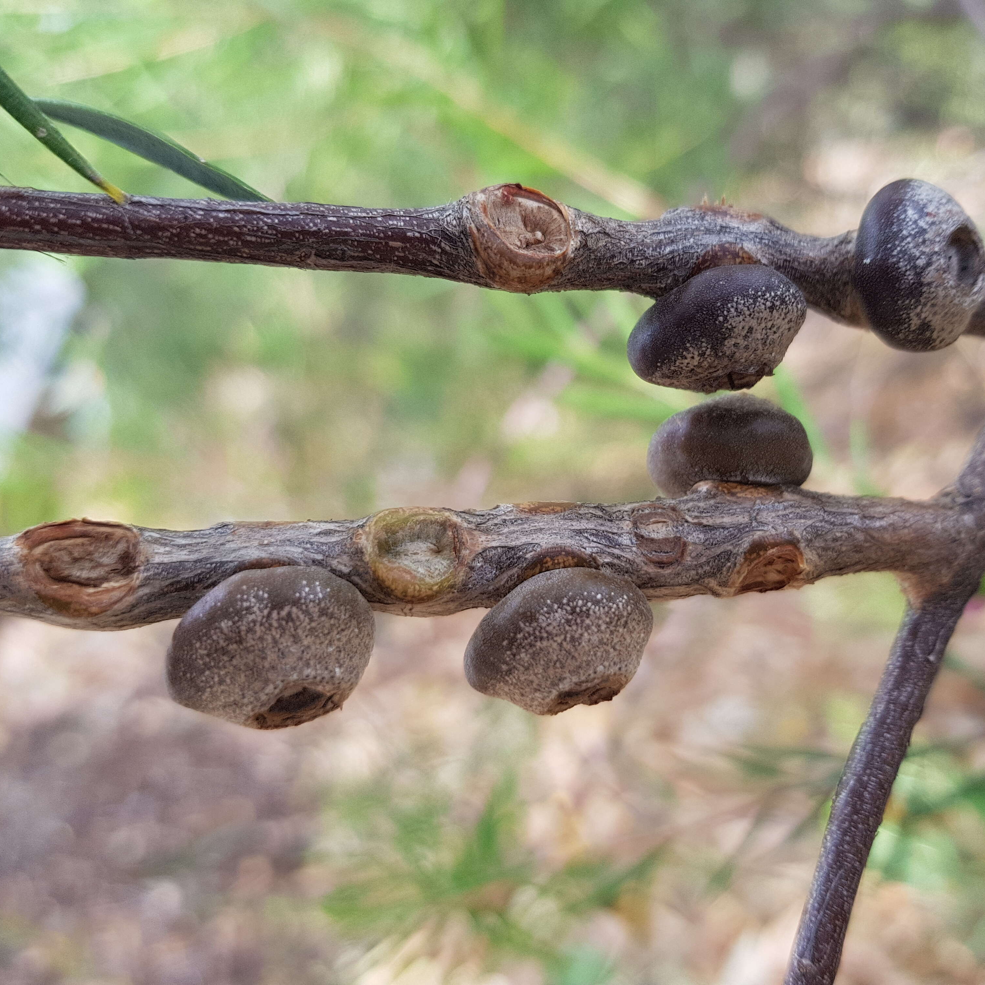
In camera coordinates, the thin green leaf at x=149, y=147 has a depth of 0.055 metres.
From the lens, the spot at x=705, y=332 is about 0.057 metres away.
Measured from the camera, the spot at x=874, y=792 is 0.060 metres away.
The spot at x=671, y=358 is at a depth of 0.059 metres.
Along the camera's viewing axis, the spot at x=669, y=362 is 0.059 metres out.
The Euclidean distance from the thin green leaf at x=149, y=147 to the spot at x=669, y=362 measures 0.027 metres.
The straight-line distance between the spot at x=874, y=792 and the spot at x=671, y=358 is 0.024 metres.
